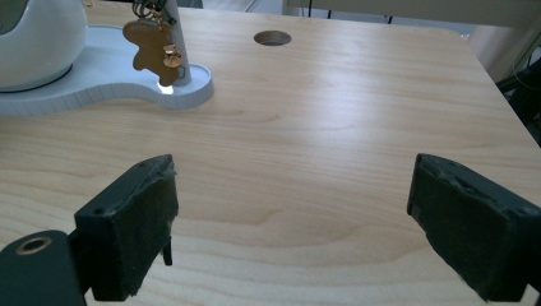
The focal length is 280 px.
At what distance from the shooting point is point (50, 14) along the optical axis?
0.218 metres

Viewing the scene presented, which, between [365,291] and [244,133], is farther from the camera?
[244,133]

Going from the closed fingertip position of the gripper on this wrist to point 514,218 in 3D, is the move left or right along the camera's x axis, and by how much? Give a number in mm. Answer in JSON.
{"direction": "right", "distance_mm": 42}

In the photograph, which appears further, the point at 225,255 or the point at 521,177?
the point at 521,177

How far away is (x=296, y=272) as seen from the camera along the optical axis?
15.2cm

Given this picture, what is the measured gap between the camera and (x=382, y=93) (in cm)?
27.8

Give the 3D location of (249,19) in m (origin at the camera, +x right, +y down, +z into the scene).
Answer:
(-0.030, -0.197, 0.409)

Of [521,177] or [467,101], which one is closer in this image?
[521,177]

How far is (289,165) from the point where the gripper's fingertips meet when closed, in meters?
0.096

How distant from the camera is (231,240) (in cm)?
16.5

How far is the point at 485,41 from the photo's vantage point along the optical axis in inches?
63.32

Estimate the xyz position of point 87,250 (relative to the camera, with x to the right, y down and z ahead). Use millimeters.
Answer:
(-40, 21, 60)

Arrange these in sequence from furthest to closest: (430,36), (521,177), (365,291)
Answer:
(430,36) > (521,177) > (365,291)

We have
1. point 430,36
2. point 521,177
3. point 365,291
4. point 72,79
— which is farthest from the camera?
point 430,36

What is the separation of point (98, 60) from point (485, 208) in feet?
1.121

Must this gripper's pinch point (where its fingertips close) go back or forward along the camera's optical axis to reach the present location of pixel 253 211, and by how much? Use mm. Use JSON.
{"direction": "forward", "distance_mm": 67}

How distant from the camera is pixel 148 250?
73 mm

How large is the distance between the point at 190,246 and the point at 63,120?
17.8 centimetres

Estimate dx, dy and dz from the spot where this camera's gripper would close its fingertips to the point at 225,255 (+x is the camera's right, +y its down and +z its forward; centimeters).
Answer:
(-3.4, 5.2, 4.6)

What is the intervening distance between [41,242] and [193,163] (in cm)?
15.0

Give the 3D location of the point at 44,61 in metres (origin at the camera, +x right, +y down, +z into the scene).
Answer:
(-0.188, -0.076, 0.229)

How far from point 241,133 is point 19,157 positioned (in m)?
0.170

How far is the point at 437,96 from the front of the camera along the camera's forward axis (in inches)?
10.85

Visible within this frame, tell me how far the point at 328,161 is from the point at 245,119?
0.083 meters

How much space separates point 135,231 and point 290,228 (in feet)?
0.382

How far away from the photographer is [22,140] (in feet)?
0.732

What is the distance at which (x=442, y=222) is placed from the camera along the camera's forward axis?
77 millimetres
